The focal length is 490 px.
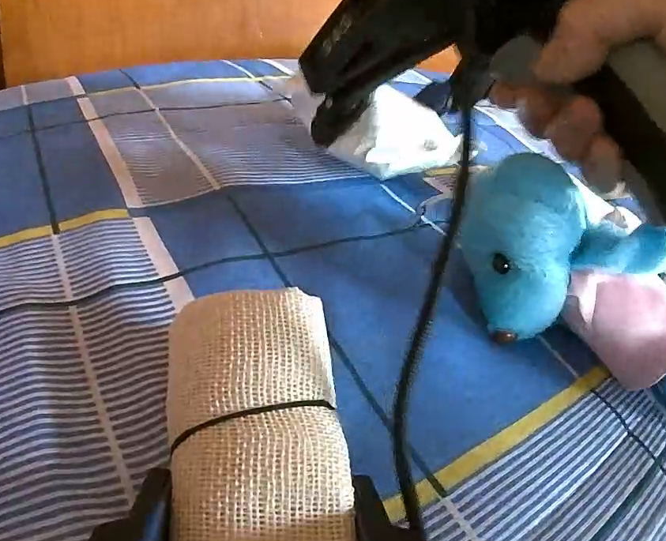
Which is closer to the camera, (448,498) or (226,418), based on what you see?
(226,418)

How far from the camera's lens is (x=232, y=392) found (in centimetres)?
10.7

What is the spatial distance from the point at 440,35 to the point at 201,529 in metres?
0.19

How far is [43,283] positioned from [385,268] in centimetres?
13.2

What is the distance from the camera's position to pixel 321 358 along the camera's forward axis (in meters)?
0.12

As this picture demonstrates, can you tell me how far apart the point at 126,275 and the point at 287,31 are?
1.195 ft

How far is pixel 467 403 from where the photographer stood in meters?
0.15

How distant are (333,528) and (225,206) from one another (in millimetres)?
150

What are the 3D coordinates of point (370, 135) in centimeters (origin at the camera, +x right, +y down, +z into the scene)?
(2.0, -6.8, 23.7)

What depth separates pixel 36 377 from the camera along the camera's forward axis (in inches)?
4.64

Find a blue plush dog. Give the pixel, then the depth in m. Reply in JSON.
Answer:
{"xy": [537, 249], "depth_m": 0.164}

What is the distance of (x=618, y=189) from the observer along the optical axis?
0.499 feet

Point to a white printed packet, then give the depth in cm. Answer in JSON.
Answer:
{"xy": [399, 139], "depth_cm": 24.3}

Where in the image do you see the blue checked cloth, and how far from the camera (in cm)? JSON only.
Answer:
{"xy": [71, 218], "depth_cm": 17.8}

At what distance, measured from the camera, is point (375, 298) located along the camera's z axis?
18.3 cm

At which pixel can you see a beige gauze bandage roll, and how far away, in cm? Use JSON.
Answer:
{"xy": [253, 376], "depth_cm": 11.0}

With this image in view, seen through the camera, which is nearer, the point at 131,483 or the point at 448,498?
the point at 131,483

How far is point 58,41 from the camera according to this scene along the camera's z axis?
0.32m

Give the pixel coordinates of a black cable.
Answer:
(410, 361)

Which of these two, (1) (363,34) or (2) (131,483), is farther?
(1) (363,34)

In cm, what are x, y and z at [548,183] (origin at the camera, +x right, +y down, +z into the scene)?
(7.7, -3.3, 16.0)

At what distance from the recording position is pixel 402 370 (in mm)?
155
